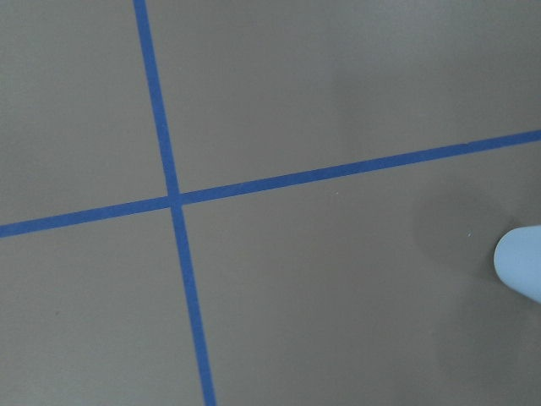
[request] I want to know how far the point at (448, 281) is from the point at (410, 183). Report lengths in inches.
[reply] Roughly 3.9 inches
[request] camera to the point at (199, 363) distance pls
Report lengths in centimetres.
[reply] Roughly 34.3 centimetres
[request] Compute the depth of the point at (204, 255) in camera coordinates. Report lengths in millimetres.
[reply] Roughly 343 millimetres
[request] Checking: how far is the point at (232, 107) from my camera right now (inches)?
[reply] Roughly 13.6 inches
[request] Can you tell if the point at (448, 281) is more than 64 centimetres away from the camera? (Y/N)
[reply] N
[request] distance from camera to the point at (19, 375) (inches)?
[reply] Roughly 12.9 inches
